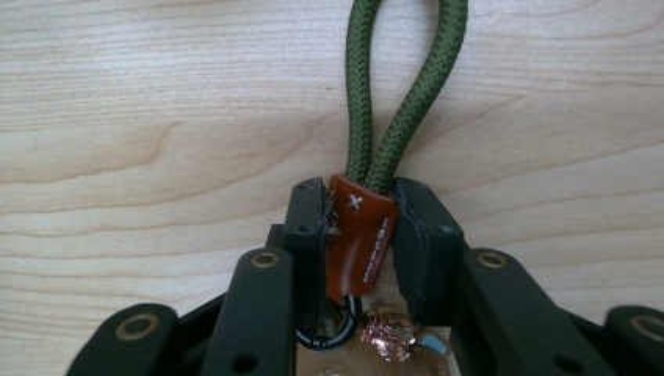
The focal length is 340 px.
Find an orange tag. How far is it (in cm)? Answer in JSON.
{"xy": [362, 218], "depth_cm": 8.4}
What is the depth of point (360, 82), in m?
0.100
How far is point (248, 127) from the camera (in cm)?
11.2
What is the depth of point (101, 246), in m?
0.129
